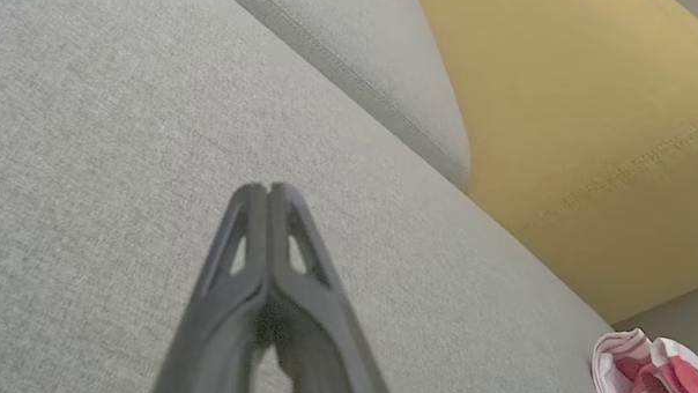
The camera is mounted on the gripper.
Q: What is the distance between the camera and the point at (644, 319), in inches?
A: 37.1
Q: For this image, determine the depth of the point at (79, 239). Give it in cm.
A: 18.9
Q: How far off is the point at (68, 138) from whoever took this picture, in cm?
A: 20.7
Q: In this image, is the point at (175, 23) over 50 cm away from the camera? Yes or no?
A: No
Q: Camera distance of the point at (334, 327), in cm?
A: 7.4
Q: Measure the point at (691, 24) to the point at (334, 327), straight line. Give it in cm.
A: 94.9
